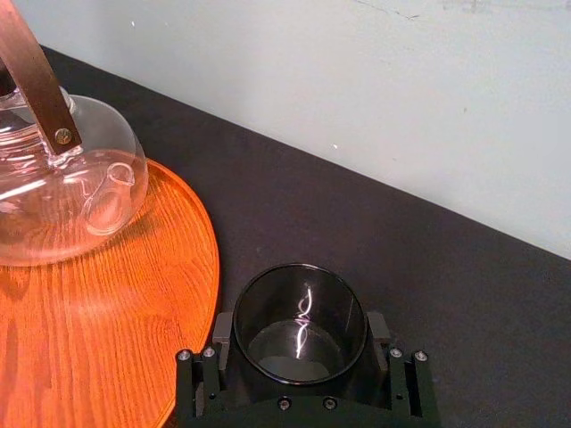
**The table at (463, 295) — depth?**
25.1 centimeters

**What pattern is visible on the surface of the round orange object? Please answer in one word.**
Woodgrain

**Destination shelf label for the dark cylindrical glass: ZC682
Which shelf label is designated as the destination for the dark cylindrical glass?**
The designated shelf label is ZC682.

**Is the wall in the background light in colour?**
Yes, it is light.

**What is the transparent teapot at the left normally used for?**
Brewing and serving tea

